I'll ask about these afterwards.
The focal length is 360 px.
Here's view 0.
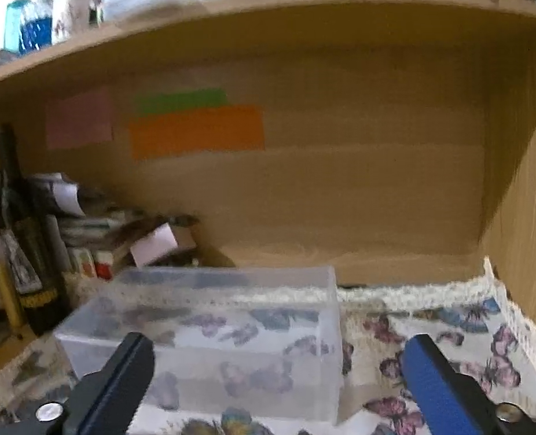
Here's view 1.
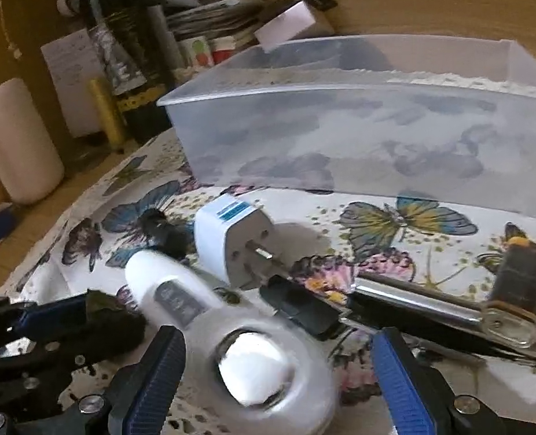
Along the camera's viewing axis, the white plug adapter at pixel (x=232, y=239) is seventeen centimetres out.
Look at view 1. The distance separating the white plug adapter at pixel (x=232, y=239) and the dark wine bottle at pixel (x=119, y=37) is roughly twenty-nine centimetres.
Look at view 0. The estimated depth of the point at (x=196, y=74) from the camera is forty-seven centimetres.
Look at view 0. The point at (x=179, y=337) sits forty centimetres from the camera.
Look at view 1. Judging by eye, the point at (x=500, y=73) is twenty-five centimetres from the camera.
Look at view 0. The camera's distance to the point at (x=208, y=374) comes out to twenty-six centimetres.
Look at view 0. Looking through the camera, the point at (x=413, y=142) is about forty-five centimetres away.
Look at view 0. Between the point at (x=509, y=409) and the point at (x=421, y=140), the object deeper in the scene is the point at (x=421, y=140).
